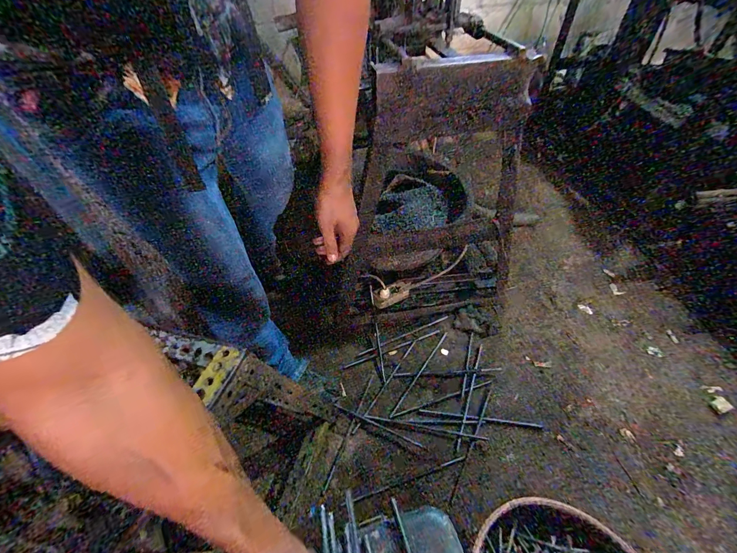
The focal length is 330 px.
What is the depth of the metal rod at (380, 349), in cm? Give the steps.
Opposite edges: (376, 323), (383, 381)
Real span ≈ 17.4 cm
Span in pixels = sqrt((383 - 376)^2 + (381 - 323)^2) = 58 px
Distance from the camera = focal length * real span / span in pixels = 330 * 17.4 / 58 = 99.0 cm
